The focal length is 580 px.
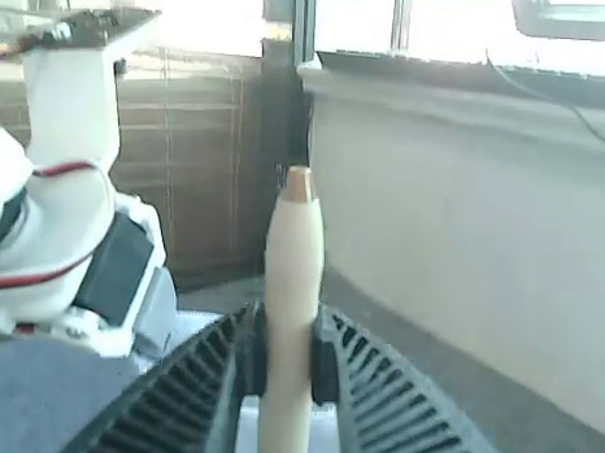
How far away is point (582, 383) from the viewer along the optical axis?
520mm

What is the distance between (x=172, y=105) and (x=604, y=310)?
51.4cm

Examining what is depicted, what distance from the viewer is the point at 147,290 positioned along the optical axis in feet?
0.68

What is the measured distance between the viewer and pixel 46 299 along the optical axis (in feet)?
0.57

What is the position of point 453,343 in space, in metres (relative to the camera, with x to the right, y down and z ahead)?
(0.165, 0.128, 0.638)

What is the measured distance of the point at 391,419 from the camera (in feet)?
0.30

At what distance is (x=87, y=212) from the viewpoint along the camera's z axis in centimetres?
17.8

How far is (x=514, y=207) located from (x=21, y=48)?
450 mm

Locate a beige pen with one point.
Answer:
(291,288)

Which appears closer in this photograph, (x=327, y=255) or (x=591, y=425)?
(x=591, y=425)

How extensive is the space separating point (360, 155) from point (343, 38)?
0.597 feet

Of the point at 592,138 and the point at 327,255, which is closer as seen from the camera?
the point at 592,138

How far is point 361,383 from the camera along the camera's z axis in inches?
4.01

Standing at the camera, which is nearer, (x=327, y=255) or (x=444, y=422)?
(x=444, y=422)

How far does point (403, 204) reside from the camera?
2.164 feet

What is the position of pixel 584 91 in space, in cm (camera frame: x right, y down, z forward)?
(20.6, -9.9, 42.0)

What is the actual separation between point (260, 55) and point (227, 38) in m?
0.05

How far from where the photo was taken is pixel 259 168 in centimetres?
79.1
